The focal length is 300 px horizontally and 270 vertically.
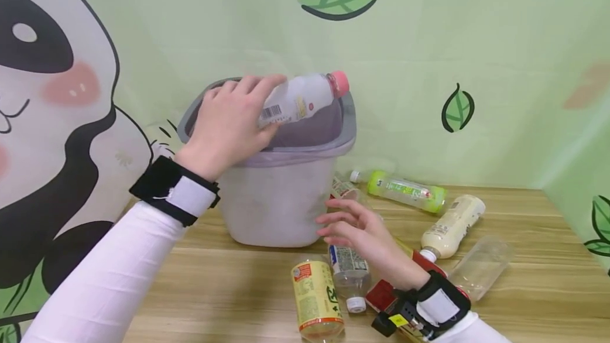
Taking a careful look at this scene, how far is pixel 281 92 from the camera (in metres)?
0.403

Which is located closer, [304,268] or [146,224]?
[146,224]

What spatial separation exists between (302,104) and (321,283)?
0.310 meters

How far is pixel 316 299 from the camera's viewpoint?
1.503 feet

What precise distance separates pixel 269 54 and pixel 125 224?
39.3 cm

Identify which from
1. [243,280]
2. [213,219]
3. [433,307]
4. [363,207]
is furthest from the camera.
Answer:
[213,219]

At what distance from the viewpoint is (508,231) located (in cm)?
64.7

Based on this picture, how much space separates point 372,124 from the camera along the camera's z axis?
25.39 inches

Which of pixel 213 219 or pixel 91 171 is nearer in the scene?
pixel 91 171

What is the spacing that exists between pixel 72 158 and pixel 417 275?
0.586 meters

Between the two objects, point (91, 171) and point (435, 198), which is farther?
point (435, 198)

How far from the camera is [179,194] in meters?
0.290

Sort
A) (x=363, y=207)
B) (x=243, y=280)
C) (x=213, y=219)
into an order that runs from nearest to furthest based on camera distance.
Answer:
(x=363, y=207) → (x=243, y=280) → (x=213, y=219)

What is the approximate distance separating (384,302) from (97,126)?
0.615 metres

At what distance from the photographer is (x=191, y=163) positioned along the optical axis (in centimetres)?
30.9

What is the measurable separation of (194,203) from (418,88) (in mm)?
483

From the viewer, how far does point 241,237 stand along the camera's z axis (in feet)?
1.890

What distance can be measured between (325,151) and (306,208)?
0.472ft

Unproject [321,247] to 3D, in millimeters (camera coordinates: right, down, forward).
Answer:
(34, 174, 615)

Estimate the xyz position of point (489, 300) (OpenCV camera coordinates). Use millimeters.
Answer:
(326, 255, 527)

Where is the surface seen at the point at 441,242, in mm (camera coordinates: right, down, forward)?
(255, 149, 563)

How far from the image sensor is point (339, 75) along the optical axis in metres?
0.430

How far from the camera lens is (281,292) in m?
0.534
